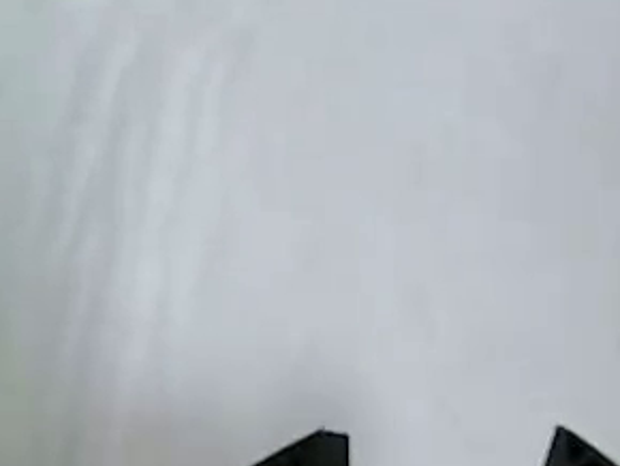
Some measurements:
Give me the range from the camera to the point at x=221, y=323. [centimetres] 21.0
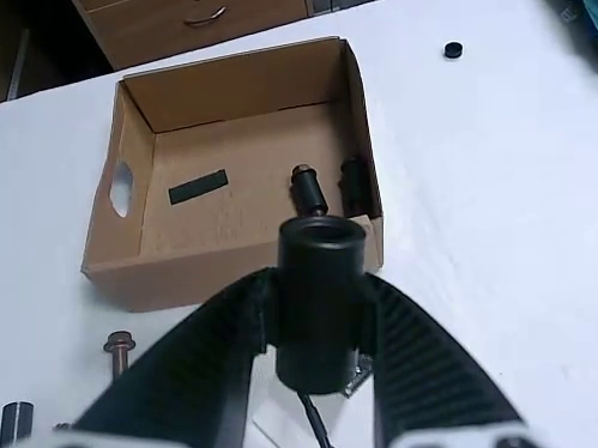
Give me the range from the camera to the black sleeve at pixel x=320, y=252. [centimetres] 12.0
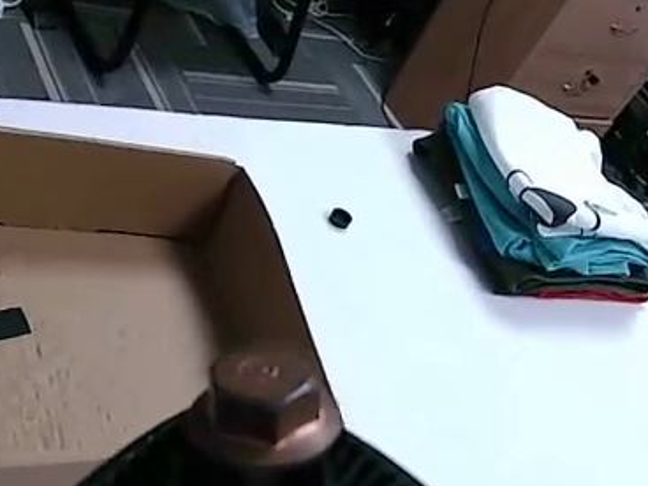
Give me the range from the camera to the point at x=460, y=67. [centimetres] 269.2
